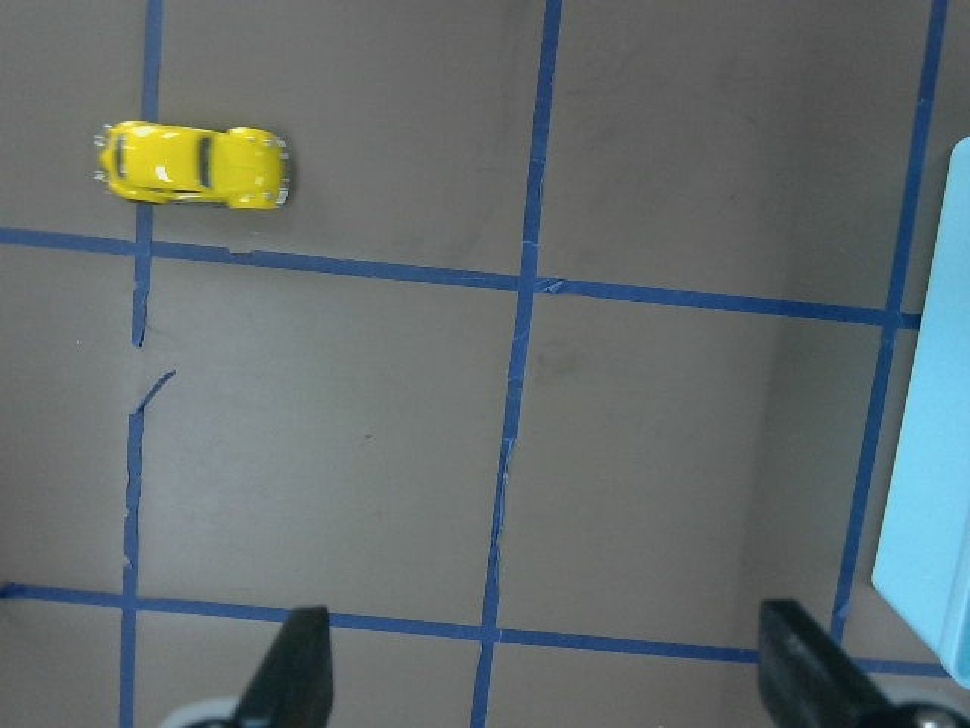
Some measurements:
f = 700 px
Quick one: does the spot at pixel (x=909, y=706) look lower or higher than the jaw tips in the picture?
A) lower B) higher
A)
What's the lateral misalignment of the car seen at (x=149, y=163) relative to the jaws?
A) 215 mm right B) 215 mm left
B)
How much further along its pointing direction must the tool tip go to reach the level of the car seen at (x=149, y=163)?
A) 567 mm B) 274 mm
B)
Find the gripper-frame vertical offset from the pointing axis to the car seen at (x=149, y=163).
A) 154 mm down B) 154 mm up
B)
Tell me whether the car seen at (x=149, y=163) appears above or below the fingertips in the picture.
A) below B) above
B)
